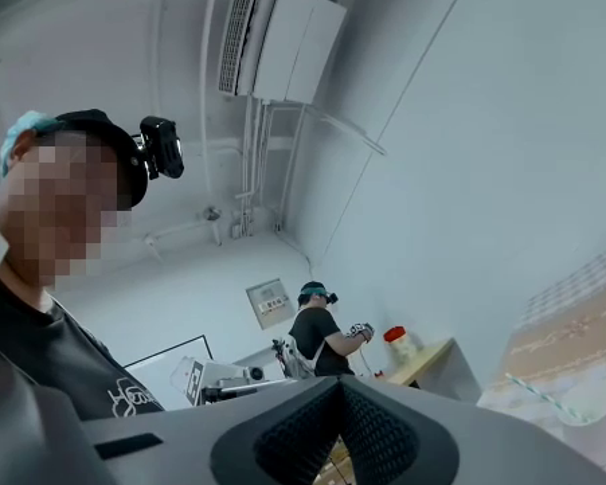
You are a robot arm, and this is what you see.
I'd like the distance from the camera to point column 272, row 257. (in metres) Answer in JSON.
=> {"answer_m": 2.06}
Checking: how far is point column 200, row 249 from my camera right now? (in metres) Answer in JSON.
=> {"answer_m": 2.08}
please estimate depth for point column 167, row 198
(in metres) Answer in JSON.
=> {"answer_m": 1.65}
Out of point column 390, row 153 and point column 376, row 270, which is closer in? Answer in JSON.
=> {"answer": "point column 390, row 153"}
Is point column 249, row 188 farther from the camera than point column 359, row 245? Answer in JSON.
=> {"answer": true}
